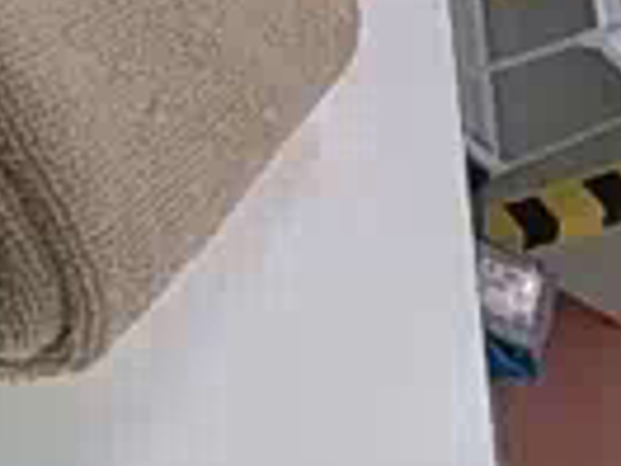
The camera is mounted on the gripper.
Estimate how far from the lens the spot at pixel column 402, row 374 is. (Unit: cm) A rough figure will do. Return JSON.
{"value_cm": 36}

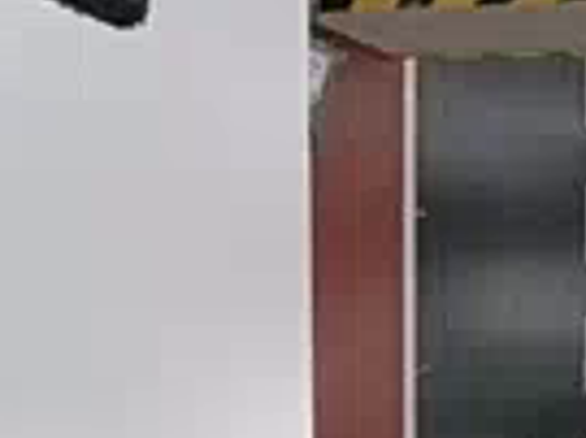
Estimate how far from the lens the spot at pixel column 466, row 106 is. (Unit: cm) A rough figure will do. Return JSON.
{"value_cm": 380}

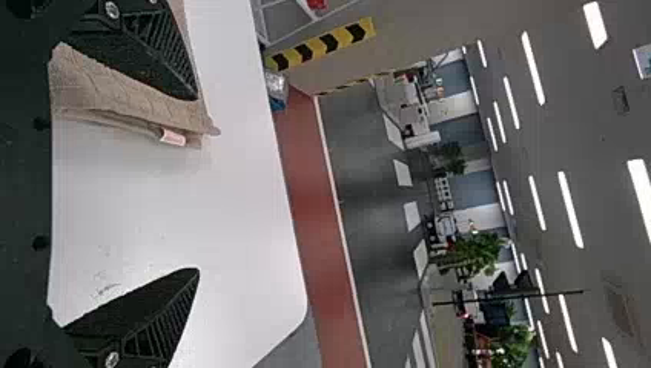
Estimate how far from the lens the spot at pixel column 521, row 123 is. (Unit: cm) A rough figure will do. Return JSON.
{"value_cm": 742}

